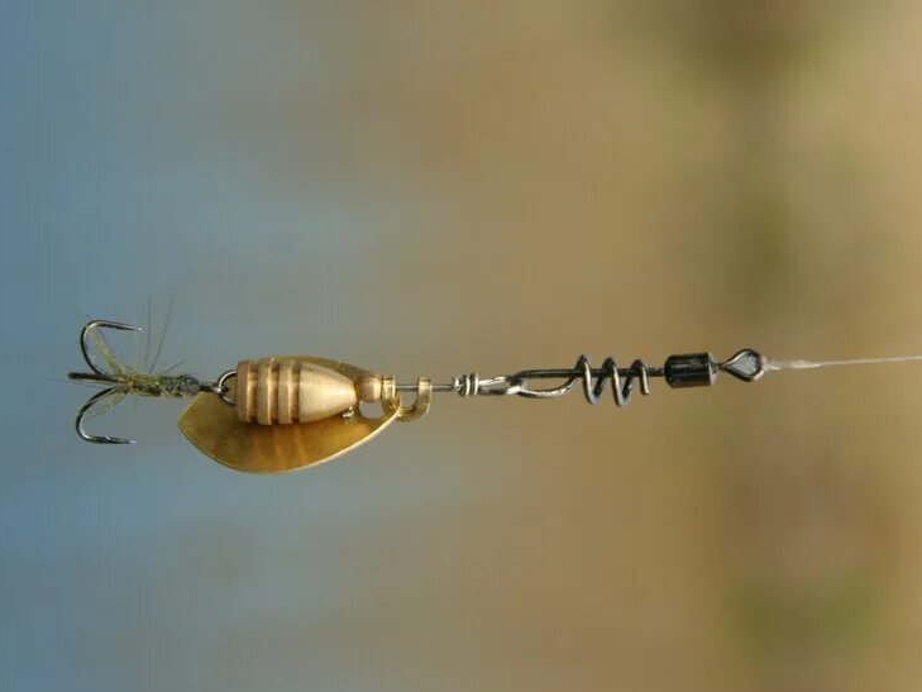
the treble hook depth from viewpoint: 218 millimetres
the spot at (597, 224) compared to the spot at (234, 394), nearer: the spot at (234, 394)
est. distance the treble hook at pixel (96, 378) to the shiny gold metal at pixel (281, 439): 22 millimetres
